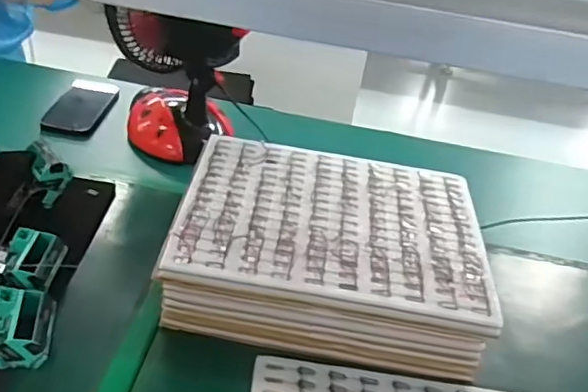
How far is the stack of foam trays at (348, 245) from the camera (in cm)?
64.9
